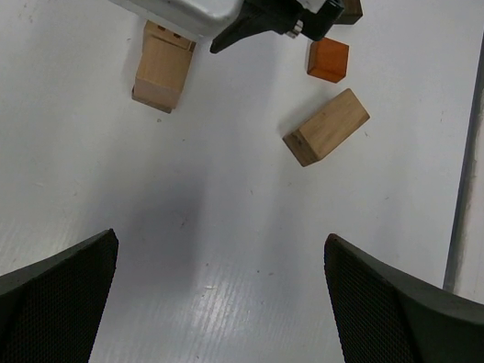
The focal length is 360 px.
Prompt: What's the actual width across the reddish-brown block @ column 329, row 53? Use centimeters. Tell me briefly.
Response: Best guess: 3.3cm.

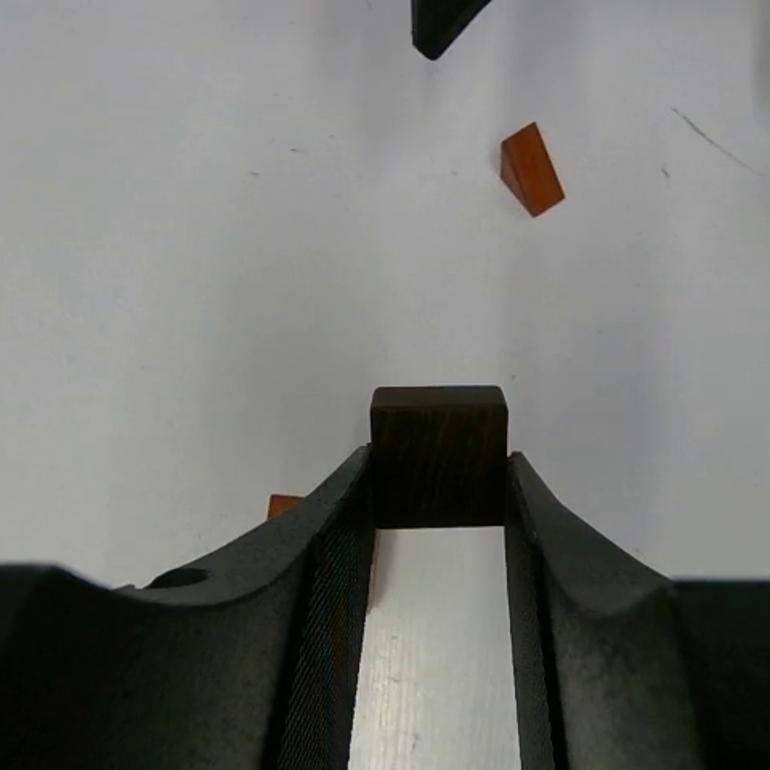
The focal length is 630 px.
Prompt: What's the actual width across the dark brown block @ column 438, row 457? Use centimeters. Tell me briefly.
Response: Best guess: 3.0cm.

